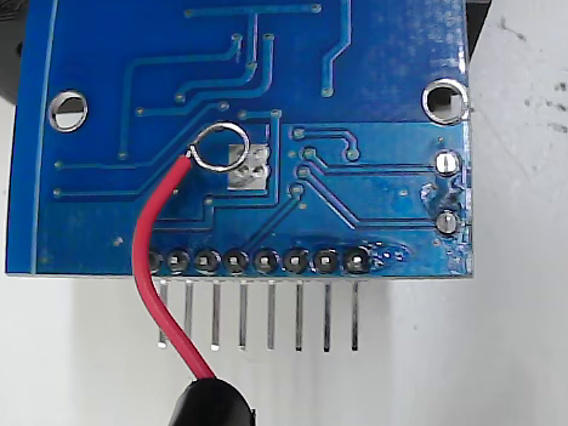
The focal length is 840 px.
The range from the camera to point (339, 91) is fifteen centimetres.
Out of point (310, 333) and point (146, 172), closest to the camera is point (146, 172).
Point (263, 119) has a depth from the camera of fifteen centimetres.
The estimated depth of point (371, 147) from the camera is fifteen centimetres.
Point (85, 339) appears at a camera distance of twenty-three centimetres.
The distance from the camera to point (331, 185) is fifteen centimetres.
